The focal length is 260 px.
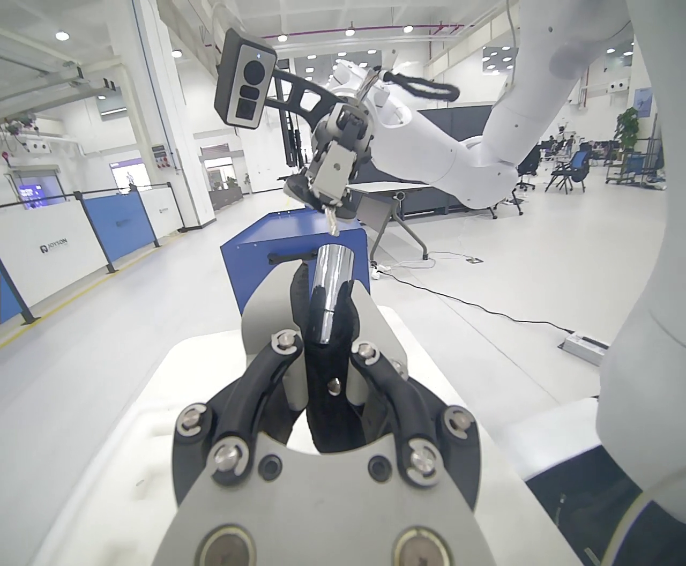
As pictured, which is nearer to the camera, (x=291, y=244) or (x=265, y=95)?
(x=265, y=95)

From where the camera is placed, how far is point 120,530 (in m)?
0.26

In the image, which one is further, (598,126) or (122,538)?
(598,126)

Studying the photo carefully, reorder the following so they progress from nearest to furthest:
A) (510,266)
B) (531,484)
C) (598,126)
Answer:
(531,484), (510,266), (598,126)

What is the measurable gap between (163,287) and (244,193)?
5.13m

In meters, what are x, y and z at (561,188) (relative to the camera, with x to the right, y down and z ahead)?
(4.690, -1.978, 4.875)

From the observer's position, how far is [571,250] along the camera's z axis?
239.2cm

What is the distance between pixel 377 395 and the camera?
0.264ft

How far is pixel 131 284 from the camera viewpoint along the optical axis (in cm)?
306.7

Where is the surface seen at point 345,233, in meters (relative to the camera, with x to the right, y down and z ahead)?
(0.048, -0.145, 0.699)

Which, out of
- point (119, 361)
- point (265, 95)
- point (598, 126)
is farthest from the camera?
point (598, 126)

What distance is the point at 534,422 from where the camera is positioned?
618 millimetres

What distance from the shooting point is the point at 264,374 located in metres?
0.08

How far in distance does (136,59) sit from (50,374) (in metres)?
4.98

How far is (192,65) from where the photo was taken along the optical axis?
5.58 meters

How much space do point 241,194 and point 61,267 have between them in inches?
191.06

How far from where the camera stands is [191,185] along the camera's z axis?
546.7 cm

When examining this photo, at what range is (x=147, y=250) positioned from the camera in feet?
15.80

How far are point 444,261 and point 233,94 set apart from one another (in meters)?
2.62

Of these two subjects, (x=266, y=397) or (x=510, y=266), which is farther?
(x=510, y=266)

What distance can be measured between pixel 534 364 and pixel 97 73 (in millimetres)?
7066

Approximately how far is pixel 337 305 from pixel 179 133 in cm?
636.0

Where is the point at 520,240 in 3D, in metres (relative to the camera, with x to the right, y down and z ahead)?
(2.167, -0.530, 2.816)
